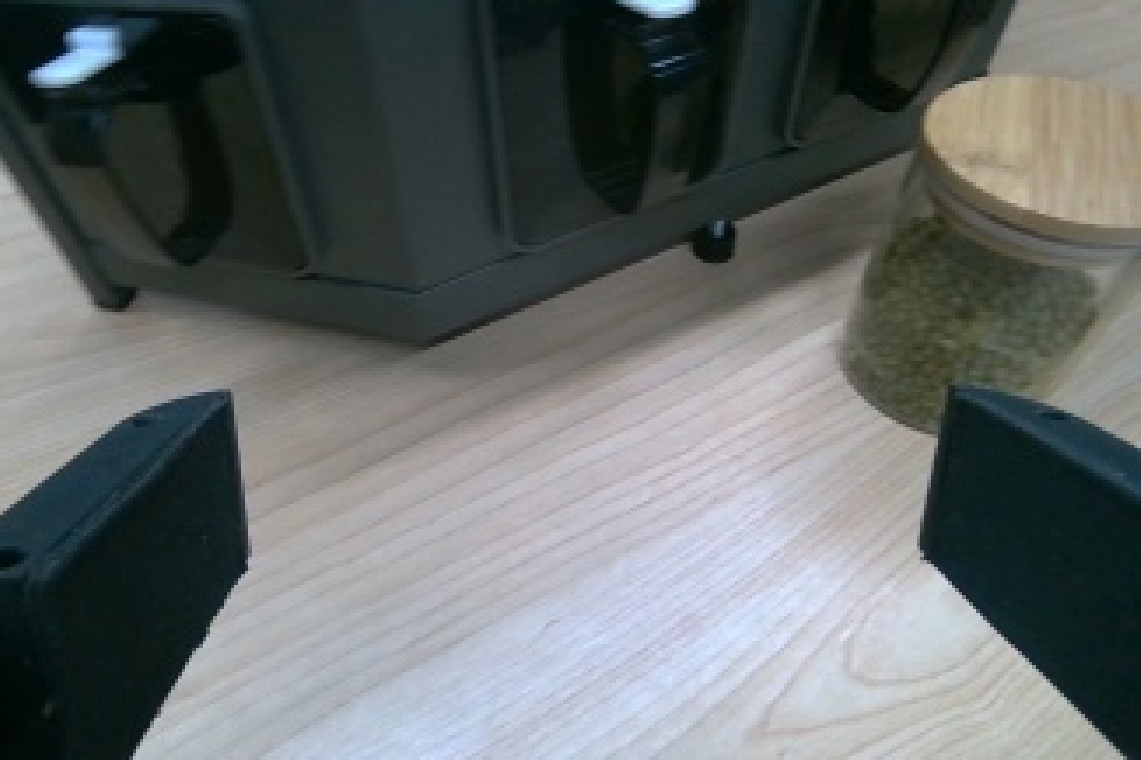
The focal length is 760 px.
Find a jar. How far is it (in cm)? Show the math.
Position in the image: (1062, 176)
Endpoints: (914, 160), (1101, 325)
Size in the image = √((1101 - 914)² + (325 - 160)²) = 249 px
True size ≈ 6.5 cm
Distance from the camera = focal length · true size / size in the image = 760 · 6.5 / 249 = 19.8 cm
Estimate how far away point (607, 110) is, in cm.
20.4
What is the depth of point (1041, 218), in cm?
17.6
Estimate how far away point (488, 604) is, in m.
0.207
